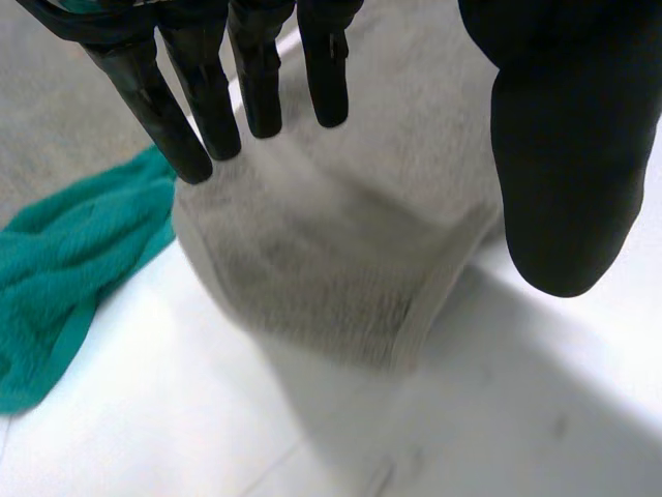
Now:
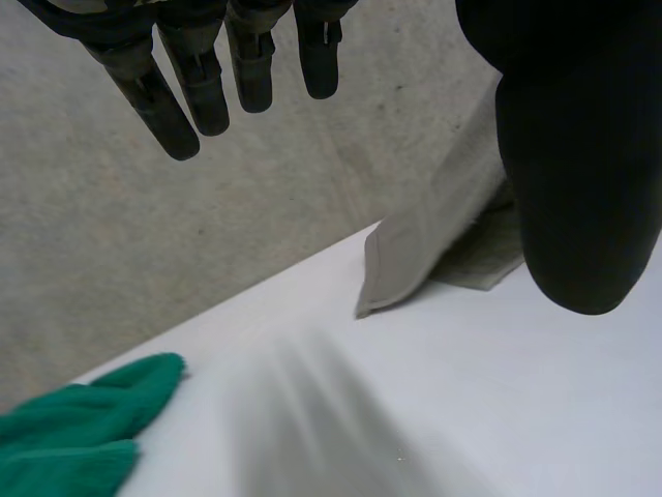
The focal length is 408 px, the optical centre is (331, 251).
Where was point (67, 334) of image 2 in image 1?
[69, 155]
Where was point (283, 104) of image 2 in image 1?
out of view
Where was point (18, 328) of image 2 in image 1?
[21, 155]
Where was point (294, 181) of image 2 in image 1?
out of view
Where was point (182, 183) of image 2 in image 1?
out of view
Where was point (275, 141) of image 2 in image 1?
out of view
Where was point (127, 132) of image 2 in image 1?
out of view
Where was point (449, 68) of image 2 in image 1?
out of view
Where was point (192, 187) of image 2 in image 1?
out of view
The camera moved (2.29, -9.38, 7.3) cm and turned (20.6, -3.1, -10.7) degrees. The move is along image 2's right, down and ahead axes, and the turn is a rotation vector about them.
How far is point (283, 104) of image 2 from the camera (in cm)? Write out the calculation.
Match in image 1: out of view, so can't triangulate
Estimated depth ≈ 54.7 cm
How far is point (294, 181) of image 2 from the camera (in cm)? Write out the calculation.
Match in image 1: out of view, so can't triangulate
Estimated depth ≈ 57.3 cm
